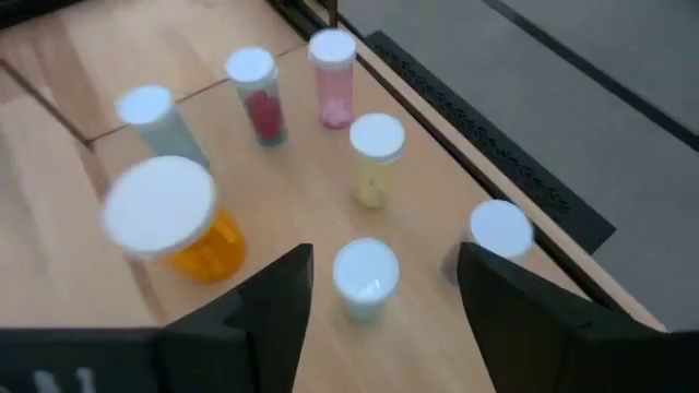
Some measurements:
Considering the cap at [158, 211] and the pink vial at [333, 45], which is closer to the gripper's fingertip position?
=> cap
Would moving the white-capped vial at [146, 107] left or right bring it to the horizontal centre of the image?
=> right
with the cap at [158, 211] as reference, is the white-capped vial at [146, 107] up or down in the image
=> up
